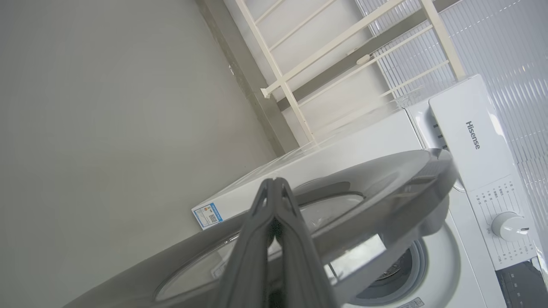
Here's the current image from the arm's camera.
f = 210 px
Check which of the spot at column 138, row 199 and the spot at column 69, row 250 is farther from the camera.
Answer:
The spot at column 138, row 199
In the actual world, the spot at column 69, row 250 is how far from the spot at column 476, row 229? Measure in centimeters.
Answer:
88.6 centimeters
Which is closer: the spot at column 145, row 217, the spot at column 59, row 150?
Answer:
The spot at column 59, row 150
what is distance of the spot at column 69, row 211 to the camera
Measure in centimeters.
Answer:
46.4 centimeters
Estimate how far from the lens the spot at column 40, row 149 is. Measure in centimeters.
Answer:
44.7 centimeters
